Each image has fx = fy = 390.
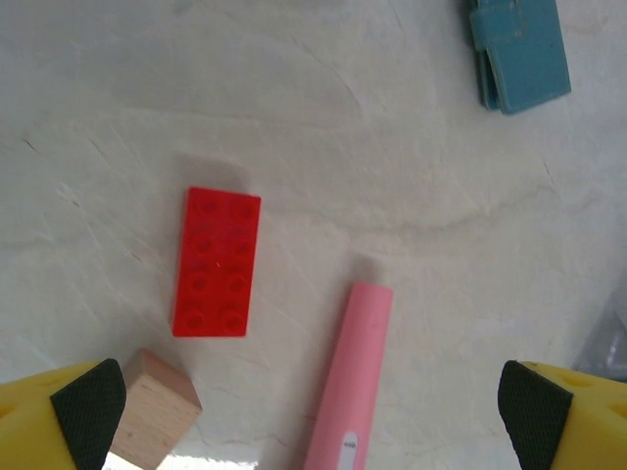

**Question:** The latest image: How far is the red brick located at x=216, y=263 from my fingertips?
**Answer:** 8.4 cm

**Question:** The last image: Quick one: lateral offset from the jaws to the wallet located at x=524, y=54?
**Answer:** 13.0 cm to the right

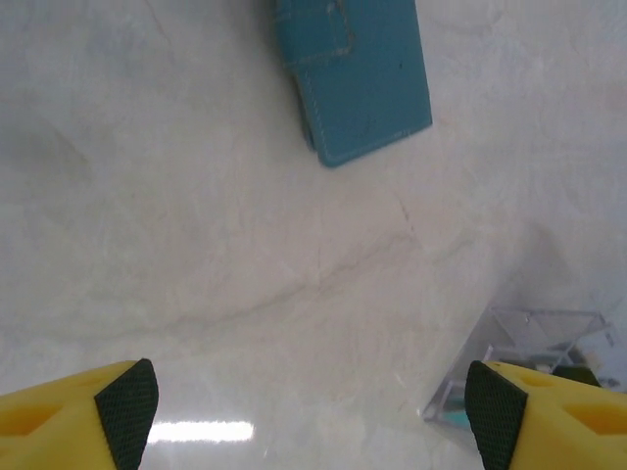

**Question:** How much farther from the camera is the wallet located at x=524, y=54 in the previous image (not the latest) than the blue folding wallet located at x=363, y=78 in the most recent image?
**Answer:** 6.6 cm

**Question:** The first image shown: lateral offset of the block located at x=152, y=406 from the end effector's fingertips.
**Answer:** 6.0 cm to the left

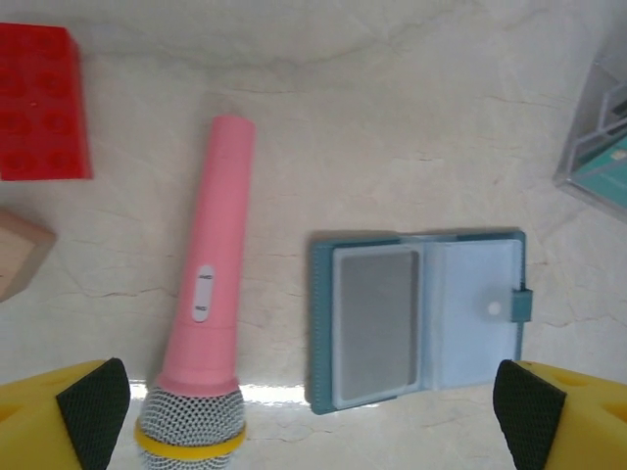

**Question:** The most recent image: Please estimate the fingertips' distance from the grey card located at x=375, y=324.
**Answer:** 14.1 cm

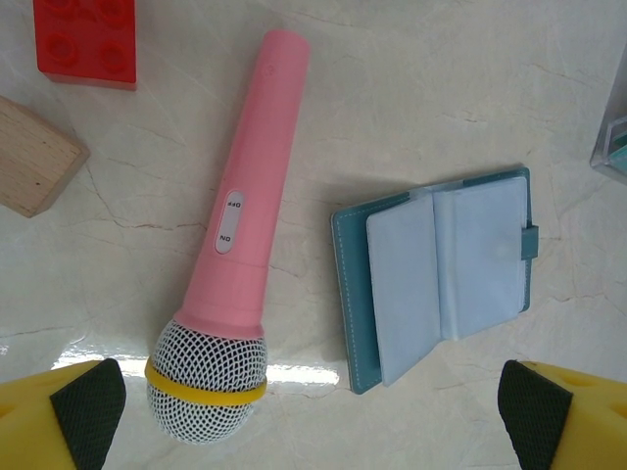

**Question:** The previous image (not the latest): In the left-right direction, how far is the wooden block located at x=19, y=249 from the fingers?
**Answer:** 11.7 cm to the left

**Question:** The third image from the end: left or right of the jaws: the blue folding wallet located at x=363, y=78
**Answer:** right

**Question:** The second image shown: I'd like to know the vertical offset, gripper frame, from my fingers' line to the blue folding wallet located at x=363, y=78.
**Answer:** 6.1 cm up

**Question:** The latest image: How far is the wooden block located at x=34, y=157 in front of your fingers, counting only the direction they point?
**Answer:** 5.8 cm

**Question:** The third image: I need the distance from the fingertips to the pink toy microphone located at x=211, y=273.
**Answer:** 9.8 cm

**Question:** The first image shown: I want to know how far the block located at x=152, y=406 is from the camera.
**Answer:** 14.5 cm

